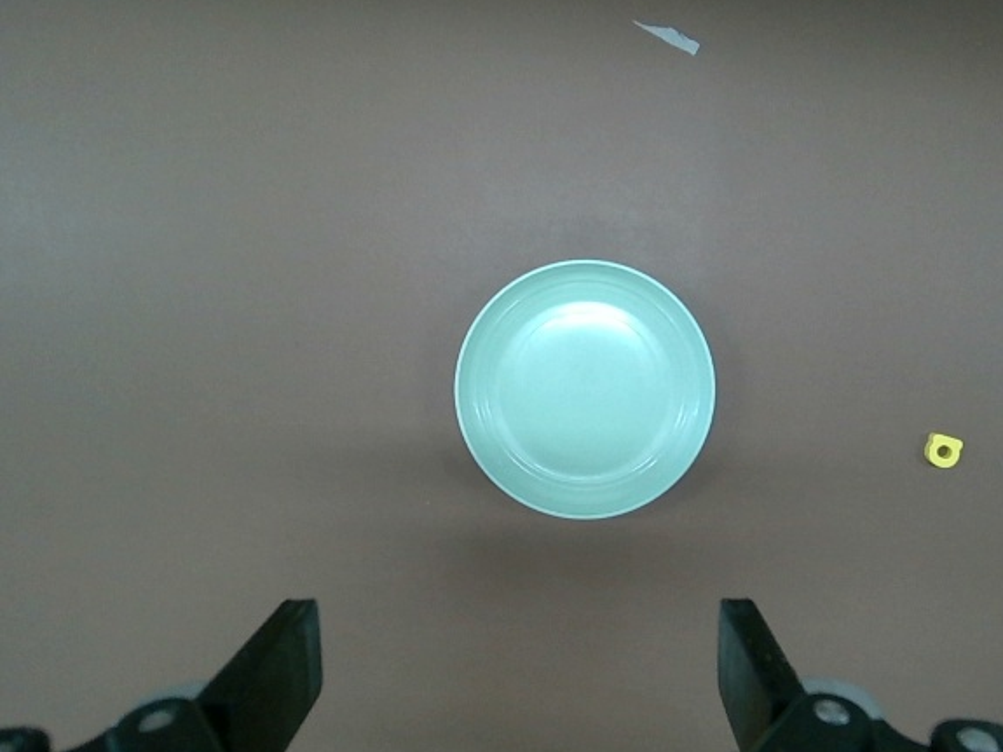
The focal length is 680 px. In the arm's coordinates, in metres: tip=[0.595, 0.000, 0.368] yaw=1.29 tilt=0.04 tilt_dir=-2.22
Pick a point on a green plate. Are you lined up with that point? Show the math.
Green plate: at (583, 384)
Spot straight below the gripper: (568, 402)
Offset right in the image ≈ 0.012 m
Offset up in the image ≈ 0.014 m
Image right, in the arm's axes = (cos(yaw), sin(yaw)) = (cos(1.29), sin(1.29)) = (0.277, 0.961)
Image up, in the arm's axes = (-sin(yaw), cos(yaw)) = (-0.961, 0.277)
Move = offset right × image right + offset up × image up = 0.012 × (0.277, 0.961) + 0.014 × (-0.961, 0.277) = (-0.010, 0.015) m
Goal = tip + move = (0.595, 0.000) + (-0.010, 0.015) = (0.585, 0.015) m
Length of the move = √((-0.010)² + 0.015²) = 0.018 m
Lined up (within 0.02 m)? 0.018 < 0.02, so yes
